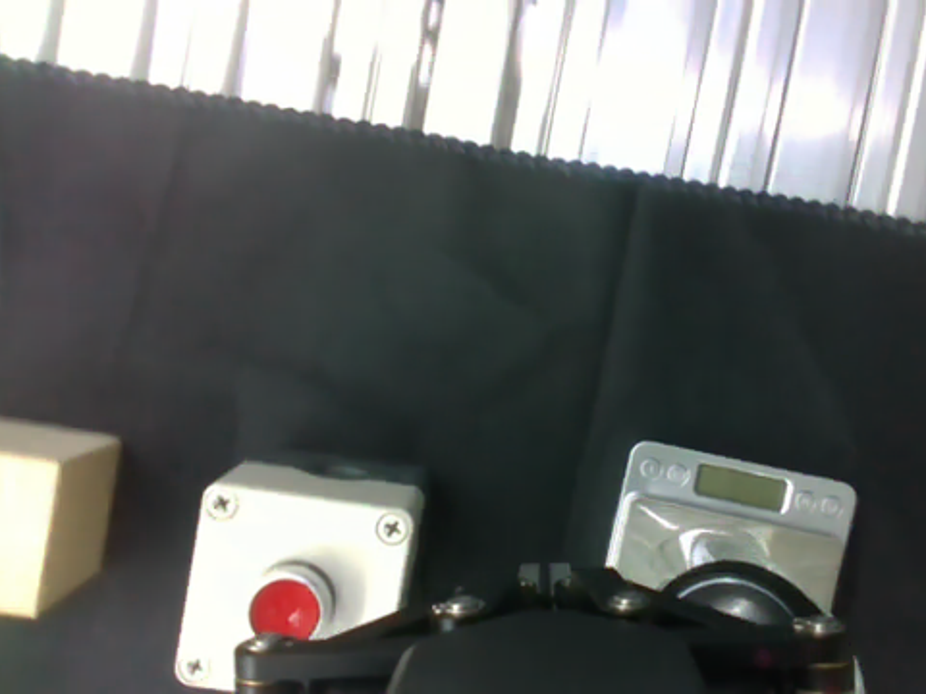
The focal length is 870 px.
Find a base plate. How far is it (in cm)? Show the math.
Position in the image: (730, 506)
Opposite edges: (617, 506), (843, 555)
Size in pixels = sqrt((843 - 617)^2 + (555 - 506)^2) = 231 px
Actual size ≈ 10.5 cm
Distance = focal length * actual size / size in pixels = 870 * 10.5 / 231 = 39.5 cm
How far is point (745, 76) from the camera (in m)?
0.40
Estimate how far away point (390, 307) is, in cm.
38.8
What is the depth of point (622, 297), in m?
0.39
